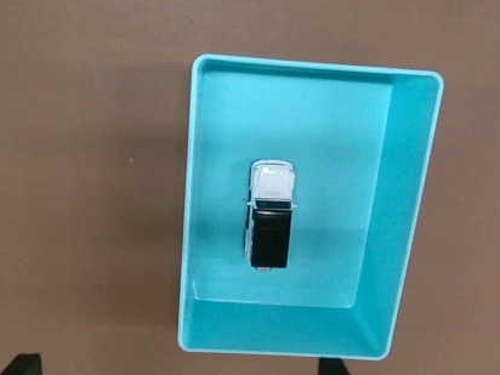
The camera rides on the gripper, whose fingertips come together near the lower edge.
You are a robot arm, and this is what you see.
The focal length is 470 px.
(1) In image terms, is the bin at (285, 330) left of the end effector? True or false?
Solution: false
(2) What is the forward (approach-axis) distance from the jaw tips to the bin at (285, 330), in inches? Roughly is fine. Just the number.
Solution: 15
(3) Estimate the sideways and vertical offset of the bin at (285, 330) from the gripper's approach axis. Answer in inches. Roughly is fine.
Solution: 4 to the right, then 6 down
